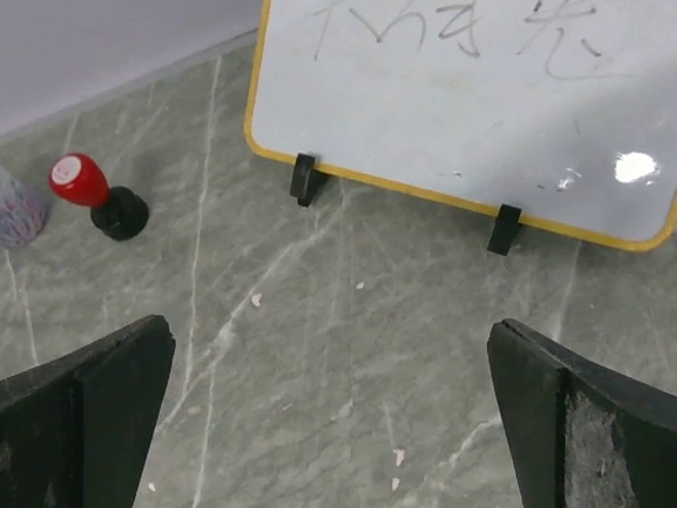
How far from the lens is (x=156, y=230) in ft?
1.448

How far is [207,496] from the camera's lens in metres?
0.342

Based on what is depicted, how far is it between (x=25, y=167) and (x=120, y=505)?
48.3 cm

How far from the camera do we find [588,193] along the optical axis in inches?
12.70

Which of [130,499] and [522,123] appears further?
[522,123]

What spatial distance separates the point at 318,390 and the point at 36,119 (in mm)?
411

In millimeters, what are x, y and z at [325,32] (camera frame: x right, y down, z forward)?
(-9, -154, 379)

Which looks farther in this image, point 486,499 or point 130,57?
point 130,57

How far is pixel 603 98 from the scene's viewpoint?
12.30 inches

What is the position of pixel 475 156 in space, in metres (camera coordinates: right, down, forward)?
(0.088, -0.063, 0.348)

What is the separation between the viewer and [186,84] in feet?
1.661

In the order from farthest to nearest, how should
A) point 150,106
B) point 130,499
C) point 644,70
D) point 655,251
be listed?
point 150,106
point 655,251
point 644,70
point 130,499

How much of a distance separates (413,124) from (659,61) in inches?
5.76

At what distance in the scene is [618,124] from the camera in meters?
0.311

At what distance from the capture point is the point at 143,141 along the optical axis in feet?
1.598

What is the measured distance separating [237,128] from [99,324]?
194 millimetres

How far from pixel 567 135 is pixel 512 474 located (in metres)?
0.202

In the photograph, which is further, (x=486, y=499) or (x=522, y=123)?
(x=522, y=123)

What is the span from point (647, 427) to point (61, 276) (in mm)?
462

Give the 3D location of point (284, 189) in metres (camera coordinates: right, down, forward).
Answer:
(-0.042, -0.051, 0.428)

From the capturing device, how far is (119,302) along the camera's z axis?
421mm

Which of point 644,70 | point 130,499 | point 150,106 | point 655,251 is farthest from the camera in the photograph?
point 150,106

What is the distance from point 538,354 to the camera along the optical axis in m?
0.109
